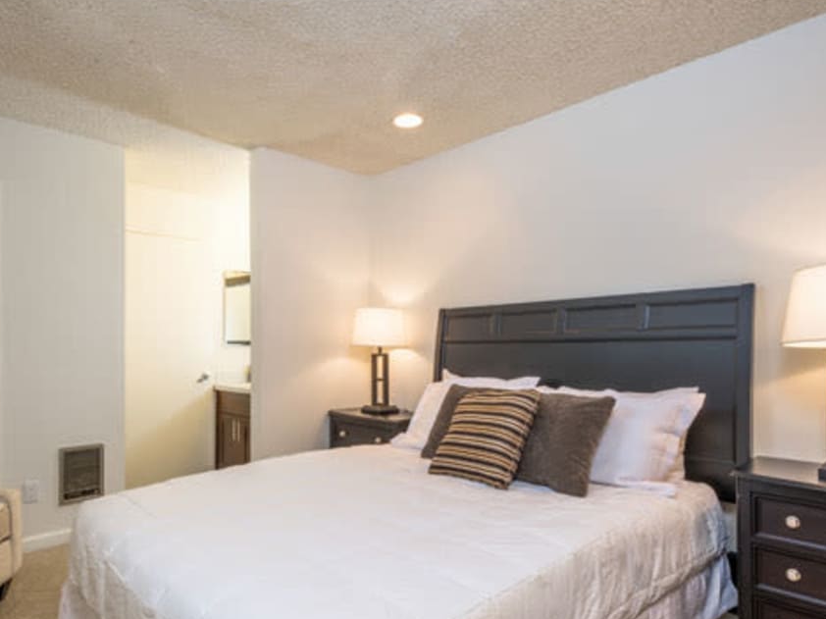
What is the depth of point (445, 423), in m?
2.62
